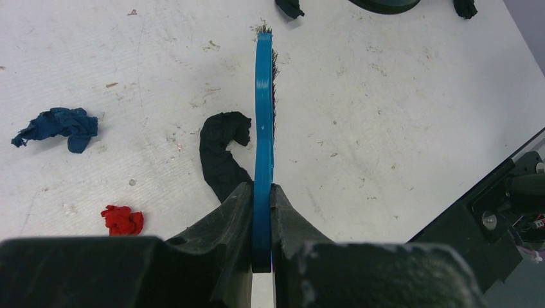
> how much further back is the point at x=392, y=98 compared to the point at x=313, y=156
From the viewpoint, the point at x=392, y=98 is farther than the point at x=313, y=156 by approximately 2.2 inches.
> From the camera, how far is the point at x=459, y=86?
The point at x=459, y=86 sits 18.3 inches from the camera.
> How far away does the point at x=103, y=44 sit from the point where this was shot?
The distance between the lens and the point at x=103, y=44 is 12.1 inches.
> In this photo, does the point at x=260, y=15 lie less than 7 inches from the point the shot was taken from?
no
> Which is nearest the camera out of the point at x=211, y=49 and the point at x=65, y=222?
Of the point at x=211, y=49 and the point at x=65, y=222, the one in front from the camera's view is the point at x=65, y=222.
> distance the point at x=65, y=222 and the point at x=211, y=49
Between the point at x=65, y=222 and the point at x=211, y=49, the distance is 9.7 inches.
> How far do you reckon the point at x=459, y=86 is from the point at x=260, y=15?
The distance of the point at x=459, y=86 from the point at x=260, y=15 is about 13.9 inches.
